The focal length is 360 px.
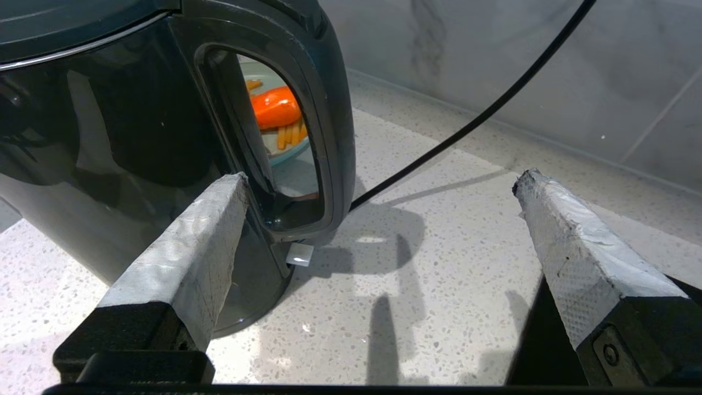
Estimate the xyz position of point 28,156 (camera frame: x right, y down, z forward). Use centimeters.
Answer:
(-12.7, -1.8, 13.8)

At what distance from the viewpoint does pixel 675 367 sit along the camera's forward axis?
0.061 meters

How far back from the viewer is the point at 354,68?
1.420ft

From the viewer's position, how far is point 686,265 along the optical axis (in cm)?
34.0

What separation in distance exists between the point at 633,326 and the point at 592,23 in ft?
0.977

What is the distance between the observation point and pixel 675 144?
31.0 cm

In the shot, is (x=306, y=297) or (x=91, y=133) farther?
(x=306, y=297)

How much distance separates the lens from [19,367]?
0.998 feet

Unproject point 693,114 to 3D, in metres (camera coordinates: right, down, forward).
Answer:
(0.283, -0.073, 0.290)

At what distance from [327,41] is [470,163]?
1.031 feet

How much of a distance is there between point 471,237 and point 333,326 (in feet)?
0.550

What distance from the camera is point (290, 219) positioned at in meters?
0.233

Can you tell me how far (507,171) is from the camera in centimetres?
40.7

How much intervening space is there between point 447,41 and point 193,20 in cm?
28.1

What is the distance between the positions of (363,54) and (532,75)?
0.599 feet

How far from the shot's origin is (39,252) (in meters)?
0.373

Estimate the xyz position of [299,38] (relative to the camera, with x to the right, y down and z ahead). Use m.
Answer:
(-0.019, -0.059, 0.128)

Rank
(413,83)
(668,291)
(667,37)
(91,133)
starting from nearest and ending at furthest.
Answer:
(668,291), (91,133), (667,37), (413,83)

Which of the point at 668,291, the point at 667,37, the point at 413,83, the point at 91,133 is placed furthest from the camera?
the point at 413,83

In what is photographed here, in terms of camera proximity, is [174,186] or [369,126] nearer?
[174,186]

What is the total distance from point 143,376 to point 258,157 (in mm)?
159

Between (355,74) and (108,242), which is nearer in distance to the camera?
(108,242)

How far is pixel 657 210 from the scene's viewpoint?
35.1 cm
